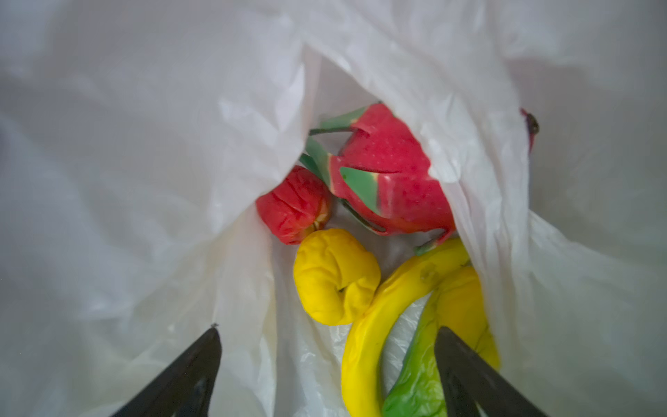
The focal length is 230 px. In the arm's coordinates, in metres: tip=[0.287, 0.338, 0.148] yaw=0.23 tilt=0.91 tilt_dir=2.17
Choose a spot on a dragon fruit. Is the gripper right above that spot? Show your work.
Dragon fruit: pixel (380, 180)
Where the gripper would land: (379, 321)
Error right in the picture ≈ 0.023 m
Error up in the picture ≈ 0.075 m
Picture right, in the arm's axes = (cos(yaw), sin(yaw)) = (cos(0.23), sin(0.23)) = (0.974, 0.228)
Picture up, in the arm's axes = (-sin(yaw), cos(yaw)) = (-0.228, 0.974)
Move = error right * picture right + error up * picture up = 0.023 * (0.974, 0.228) + 0.075 * (-0.228, 0.974) = (0.005, 0.078) m
New position = tip + move = (0.287, 0.338) + (0.005, 0.078) = (0.292, 0.416) m
Length of the move = sqrt(0.005^2 + 0.078^2) = 0.078 m
Lined up (within 0.02 m)? 0.078 >= 0.02, so no
